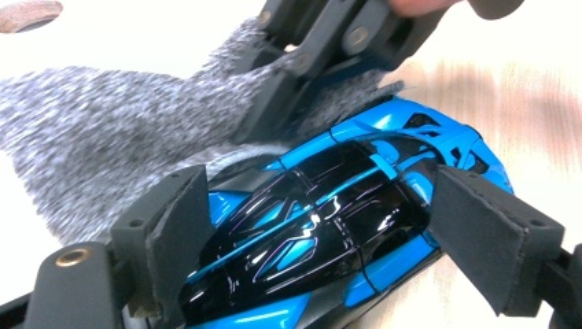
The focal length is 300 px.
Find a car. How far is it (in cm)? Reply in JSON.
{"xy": [320, 241], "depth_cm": 9.3}
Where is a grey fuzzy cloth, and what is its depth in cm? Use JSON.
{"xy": [103, 129], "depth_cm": 10.6}
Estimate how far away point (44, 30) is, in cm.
20.6
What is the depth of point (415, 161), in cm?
11.8
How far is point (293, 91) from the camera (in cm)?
11.2
